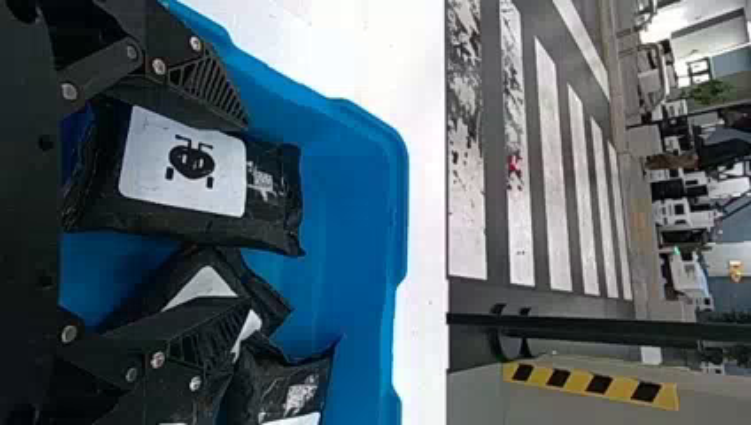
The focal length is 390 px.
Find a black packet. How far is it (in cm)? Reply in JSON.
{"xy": [172, 181], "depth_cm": 19.9}
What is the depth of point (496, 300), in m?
2.26
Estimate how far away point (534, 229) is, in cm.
285.9
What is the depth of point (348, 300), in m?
0.30
